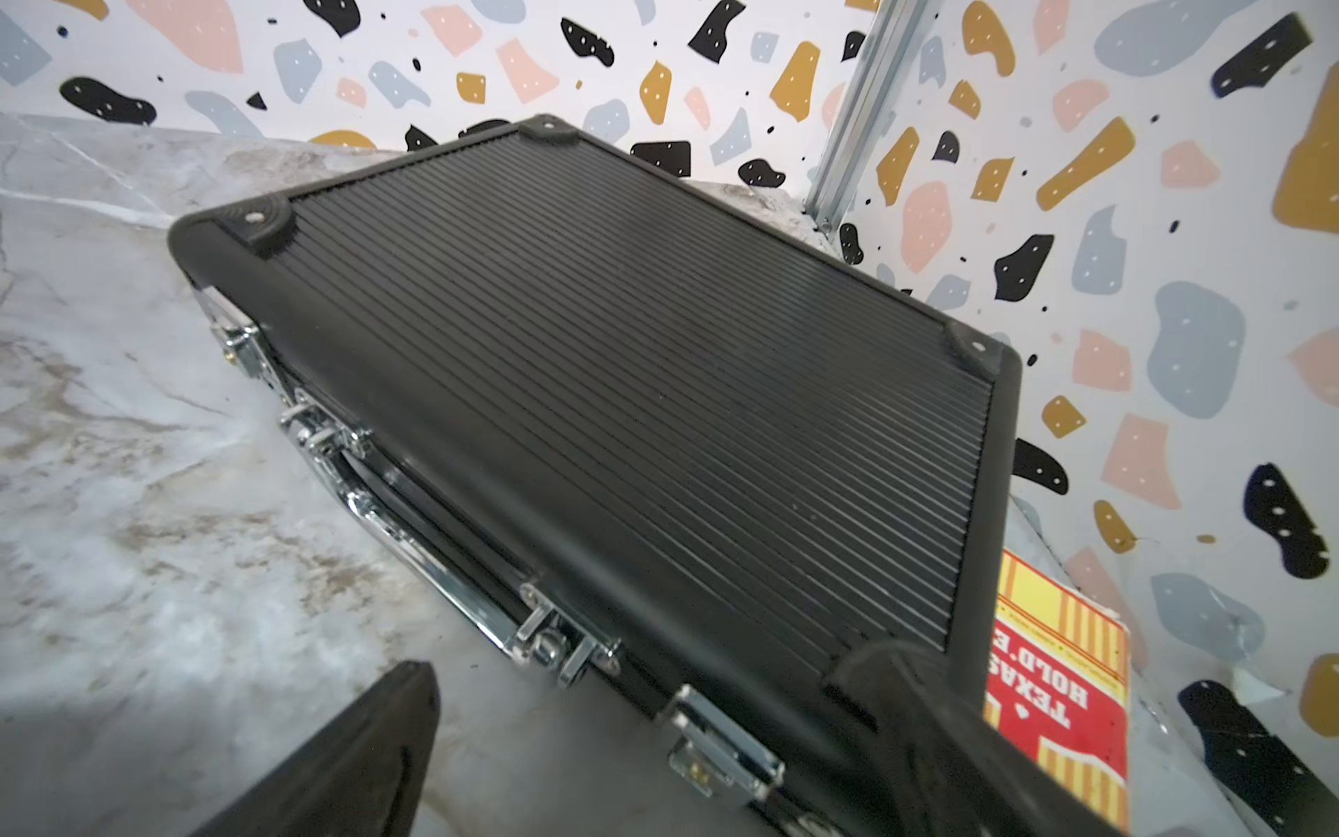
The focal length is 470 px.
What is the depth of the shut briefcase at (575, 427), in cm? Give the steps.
Physical span ≈ 28.7 cm
Edges: (176, 224), (990, 639)
Apparent span = √((990 - 176)² + (639 - 224)²) = 914 px
Depth = focal length × physical span / apparent span = 470 × 28.7 / 914 = 14.8 cm
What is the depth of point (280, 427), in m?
0.193
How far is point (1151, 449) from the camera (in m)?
0.241
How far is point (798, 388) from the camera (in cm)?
17.0
